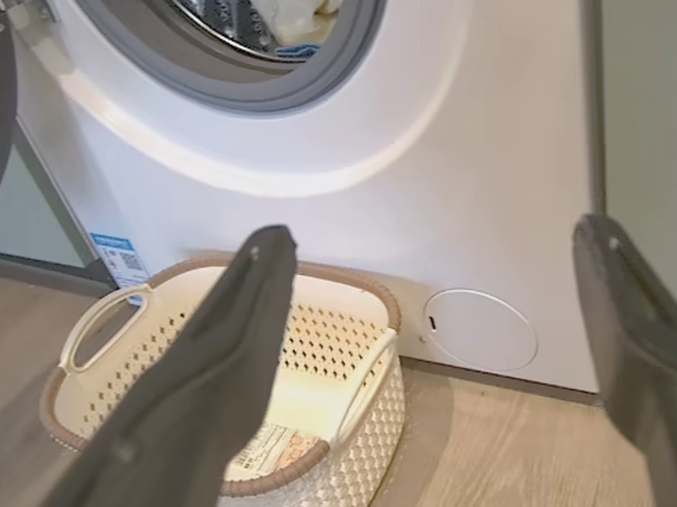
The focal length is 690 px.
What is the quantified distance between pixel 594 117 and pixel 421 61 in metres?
0.127

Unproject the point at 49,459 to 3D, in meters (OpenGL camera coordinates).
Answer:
(-0.295, -0.209, -0.778)

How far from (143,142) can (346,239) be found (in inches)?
8.50

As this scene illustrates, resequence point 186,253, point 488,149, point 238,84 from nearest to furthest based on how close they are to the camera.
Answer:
point 488,149, point 238,84, point 186,253

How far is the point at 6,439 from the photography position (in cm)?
82.0

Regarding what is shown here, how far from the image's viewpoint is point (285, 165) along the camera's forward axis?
0.608m

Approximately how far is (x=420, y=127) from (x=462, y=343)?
237 mm

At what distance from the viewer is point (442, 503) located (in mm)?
599

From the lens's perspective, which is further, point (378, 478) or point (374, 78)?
point (378, 478)

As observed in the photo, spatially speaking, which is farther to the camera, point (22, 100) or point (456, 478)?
point (22, 100)

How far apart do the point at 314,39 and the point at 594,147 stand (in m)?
0.332

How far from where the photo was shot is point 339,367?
0.710 metres

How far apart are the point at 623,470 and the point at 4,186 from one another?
73.2 cm

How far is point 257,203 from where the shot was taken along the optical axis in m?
0.644

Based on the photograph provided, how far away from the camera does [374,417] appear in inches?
22.37

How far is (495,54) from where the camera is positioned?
1.383 ft

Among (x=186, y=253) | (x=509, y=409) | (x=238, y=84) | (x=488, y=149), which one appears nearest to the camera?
(x=488, y=149)

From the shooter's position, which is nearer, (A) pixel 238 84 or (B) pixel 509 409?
(A) pixel 238 84

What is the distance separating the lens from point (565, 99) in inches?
16.46

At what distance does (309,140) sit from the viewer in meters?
0.579

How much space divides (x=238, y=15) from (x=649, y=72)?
0.429 m

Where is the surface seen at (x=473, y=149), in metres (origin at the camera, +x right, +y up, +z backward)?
(0.097, 0.075, -0.482)

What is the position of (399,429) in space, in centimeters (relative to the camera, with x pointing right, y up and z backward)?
(5.6, -15.5, -62.6)
